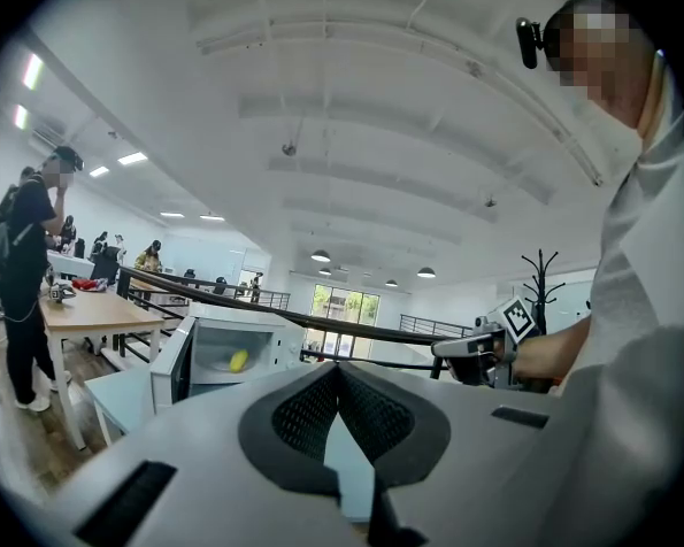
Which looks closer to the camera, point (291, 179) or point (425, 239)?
point (291, 179)

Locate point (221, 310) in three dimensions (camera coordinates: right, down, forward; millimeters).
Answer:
(-498, 153, 618)

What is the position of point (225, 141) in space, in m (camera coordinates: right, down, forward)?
(-1.586, -1.854, 1.798)

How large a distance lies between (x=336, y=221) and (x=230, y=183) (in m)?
2.912

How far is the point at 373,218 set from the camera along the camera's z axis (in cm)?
438.7

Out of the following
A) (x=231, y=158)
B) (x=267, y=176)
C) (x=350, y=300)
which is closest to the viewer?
(x=231, y=158)

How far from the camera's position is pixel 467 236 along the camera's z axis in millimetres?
4194

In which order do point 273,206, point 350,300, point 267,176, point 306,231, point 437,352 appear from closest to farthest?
1. point 437,352
2. point 267,176
3. point 273,206
4. point 306,231
5. point 350,300

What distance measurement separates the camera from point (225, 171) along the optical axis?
206.8 cm

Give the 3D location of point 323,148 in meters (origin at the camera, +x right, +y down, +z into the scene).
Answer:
(-0.298, -2.155, 2.628)

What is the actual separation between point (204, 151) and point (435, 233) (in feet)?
17.004

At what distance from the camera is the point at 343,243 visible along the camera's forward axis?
577.8 centimetres

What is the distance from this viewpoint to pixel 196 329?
0.422m

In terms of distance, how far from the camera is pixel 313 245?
6.160 meters

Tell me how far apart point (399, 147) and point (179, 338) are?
10.732 ft

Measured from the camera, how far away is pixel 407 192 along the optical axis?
3.335 meters

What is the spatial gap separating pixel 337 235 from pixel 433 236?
2.818 m

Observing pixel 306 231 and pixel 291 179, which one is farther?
pixel 306 231

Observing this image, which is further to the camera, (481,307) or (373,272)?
(373,272)

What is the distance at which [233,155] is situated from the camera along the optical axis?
2.085 metres

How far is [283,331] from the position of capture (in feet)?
2.118

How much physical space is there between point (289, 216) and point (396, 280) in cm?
461.4

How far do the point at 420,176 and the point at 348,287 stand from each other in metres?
4.939
